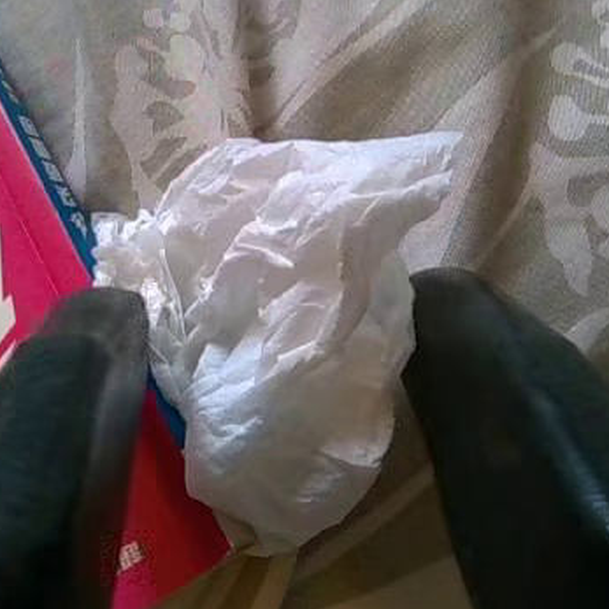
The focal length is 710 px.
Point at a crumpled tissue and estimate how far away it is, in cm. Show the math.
Position in the image: (279, 313)
Edges: (276, 143), (290, 550)
Size in pixels = sqrt((290 - 276)^2 + (550 - 143)^2) = 407 px
Physical size ≈ 5.8 cm
Distance = focal length * physical size / size in pixels = 710 * 5.8 / 407 = 10.1 cm
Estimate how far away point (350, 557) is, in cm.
11.9
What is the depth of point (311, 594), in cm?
11.9
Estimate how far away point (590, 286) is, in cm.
11.7
